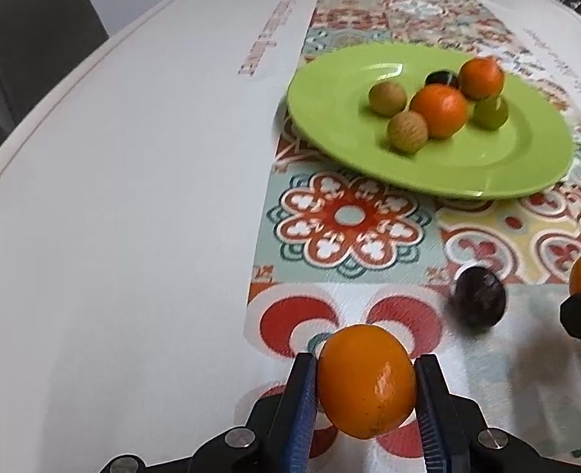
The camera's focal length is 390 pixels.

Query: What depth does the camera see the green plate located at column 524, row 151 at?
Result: approx. 0.241 m
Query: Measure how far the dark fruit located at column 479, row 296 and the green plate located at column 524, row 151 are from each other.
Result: approx. 0.149 m
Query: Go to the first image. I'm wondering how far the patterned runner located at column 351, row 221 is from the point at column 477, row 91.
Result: approx. 0.175 m
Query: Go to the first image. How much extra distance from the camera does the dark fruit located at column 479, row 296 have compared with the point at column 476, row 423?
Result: approx. 0.081 m
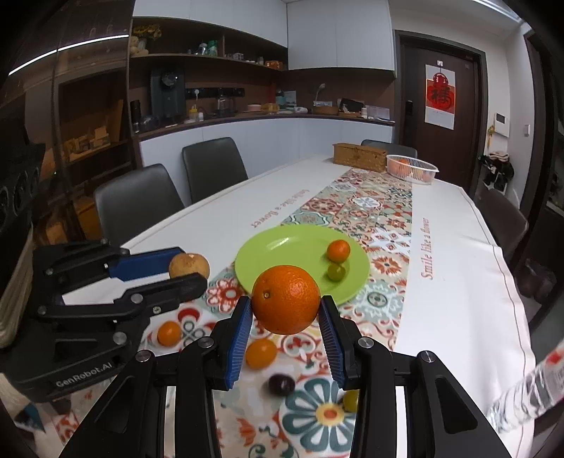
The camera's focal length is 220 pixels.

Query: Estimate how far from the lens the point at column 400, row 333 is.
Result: approx. 0.242 m
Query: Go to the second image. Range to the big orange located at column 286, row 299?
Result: approx. 0.107 m
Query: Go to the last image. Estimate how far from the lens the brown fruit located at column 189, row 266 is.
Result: approx. 0.134 m
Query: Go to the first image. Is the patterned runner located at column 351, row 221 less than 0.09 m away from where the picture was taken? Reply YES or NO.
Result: NO
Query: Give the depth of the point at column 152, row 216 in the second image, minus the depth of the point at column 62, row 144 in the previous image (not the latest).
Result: 0.489 m
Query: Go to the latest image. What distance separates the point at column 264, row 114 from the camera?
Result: approx. 1.538 m
